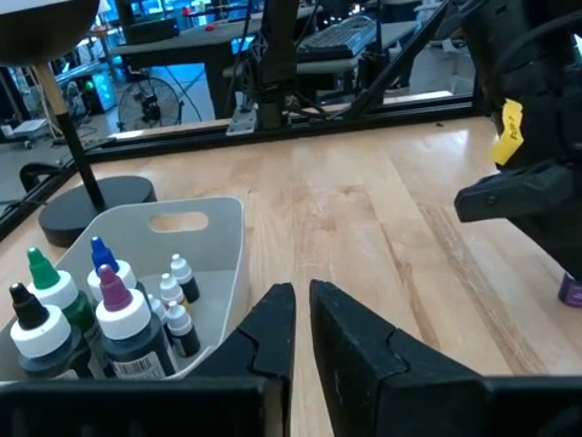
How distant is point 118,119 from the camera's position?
11.109 feet

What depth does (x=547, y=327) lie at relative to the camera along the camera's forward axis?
0.300 meters

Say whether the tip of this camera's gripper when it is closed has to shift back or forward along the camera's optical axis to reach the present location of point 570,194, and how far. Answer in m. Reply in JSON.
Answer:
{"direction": "forward", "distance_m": 0.132}

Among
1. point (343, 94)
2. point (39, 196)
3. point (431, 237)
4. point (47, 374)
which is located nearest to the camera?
point (47, 374)

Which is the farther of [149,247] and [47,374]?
[149,247]

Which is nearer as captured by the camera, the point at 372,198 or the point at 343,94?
the point at 372,198

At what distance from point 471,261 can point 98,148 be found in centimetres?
68.6

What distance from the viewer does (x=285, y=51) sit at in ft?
2.035

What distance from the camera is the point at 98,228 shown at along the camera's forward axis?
342mm

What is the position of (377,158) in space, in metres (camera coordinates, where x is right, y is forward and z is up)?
(0.128, 0.597, 0.089)

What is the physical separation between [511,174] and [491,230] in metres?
0.175

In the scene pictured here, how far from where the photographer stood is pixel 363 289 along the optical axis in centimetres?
35.3

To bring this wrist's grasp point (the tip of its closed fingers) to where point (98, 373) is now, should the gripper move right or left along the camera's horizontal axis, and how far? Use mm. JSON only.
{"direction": "left", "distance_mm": 120}

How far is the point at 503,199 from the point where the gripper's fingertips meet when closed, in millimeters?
177

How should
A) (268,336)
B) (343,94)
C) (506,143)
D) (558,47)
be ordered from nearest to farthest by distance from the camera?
(268,336)
(558,47)
(506,143)
(343,94)

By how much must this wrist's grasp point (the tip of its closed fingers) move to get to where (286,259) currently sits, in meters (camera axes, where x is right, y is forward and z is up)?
(-0.007, 0.294, -0.021)

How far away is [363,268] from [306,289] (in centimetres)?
5.9

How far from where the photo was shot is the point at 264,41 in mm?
600

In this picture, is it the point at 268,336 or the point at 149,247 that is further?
the point at 149,247

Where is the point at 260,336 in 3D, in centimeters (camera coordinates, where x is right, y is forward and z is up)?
(-0.6, 7.1, -2.1)

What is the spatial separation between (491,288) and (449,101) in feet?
1.640

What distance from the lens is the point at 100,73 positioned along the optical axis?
14.453ft

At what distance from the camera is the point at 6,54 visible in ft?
1.212

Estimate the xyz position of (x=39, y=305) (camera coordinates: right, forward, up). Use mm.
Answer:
(-138, 205, -48)

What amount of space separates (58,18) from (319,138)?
1.427ft

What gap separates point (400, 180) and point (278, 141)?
263 millimetres

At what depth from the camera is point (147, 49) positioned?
1.141 m
